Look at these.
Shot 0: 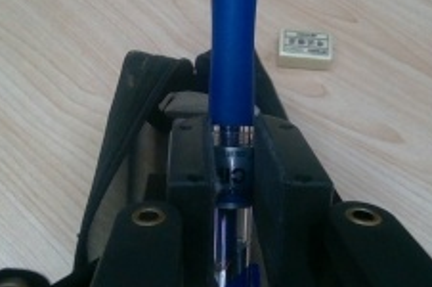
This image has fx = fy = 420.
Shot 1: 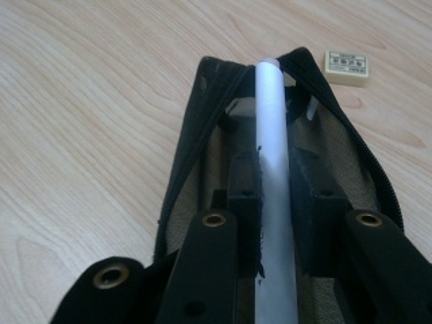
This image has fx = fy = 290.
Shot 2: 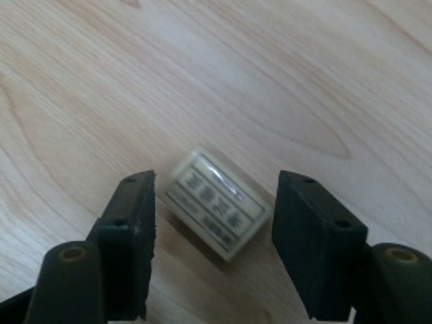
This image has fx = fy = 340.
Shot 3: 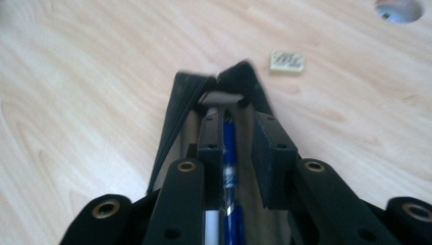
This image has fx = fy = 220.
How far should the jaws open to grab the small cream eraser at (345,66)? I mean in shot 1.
Approximately 1.3 inches.

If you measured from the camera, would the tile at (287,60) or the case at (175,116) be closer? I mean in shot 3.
The case is closest.

